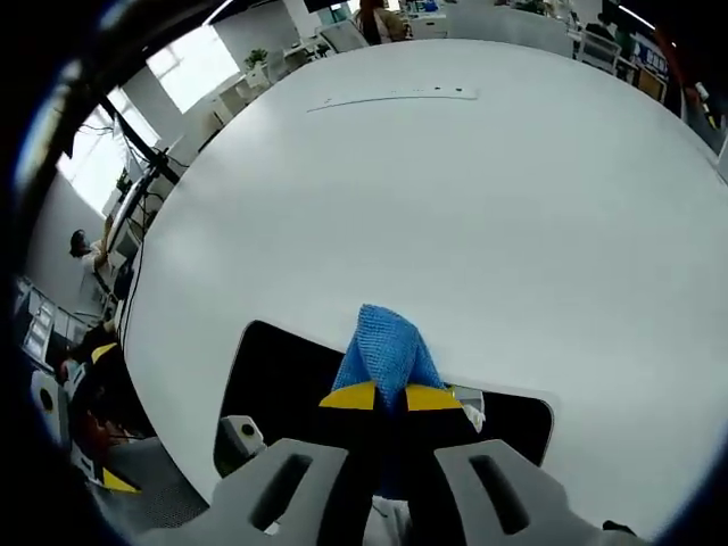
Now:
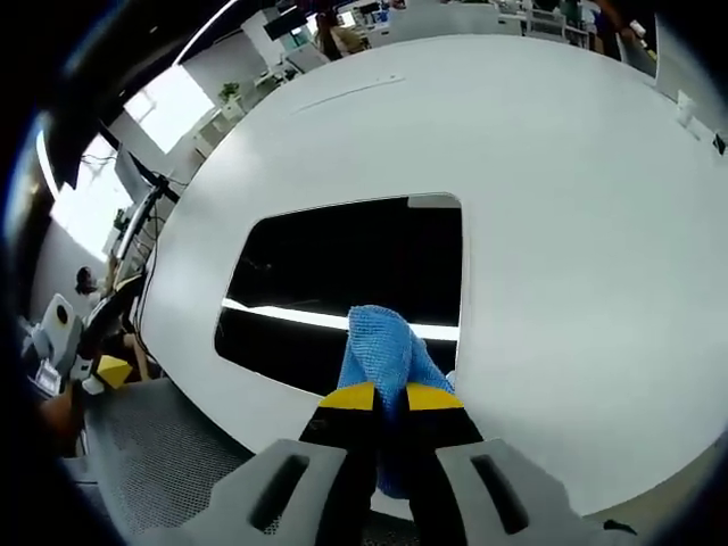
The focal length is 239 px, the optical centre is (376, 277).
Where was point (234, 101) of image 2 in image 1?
[260, 69]
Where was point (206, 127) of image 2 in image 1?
[227, 92]
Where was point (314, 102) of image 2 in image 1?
[350, 99]
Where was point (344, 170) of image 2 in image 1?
[397, 267]
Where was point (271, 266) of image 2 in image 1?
[285, 411]
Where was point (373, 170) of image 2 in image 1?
[446, 291]
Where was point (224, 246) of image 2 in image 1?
[216, 318]
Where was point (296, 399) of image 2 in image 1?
hidden
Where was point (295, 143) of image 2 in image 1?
[319, 166]
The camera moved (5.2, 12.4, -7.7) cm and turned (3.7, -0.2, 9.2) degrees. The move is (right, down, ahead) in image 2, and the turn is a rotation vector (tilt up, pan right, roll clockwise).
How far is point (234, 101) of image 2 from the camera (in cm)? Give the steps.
Match in image 1: (260, 69)
Lens distortion: too large to triangulate
Depth by eye ~ 252.9 cm
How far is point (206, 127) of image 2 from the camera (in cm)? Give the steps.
Match in image 1: (227, 92)
Lens distortion: too large to triangulate
Depth by eye ~ 307.9 cm
